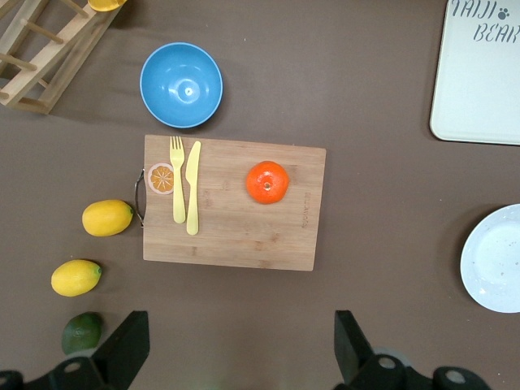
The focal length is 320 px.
Are the gripper and the orange at (268, 178) aligned to within 1.4 inches?
no
how much further forward from fingertips to the orange at (268, 178)
Answer in inches. Roughly is fine. Tell me briefly.
That'd be 15 inches.
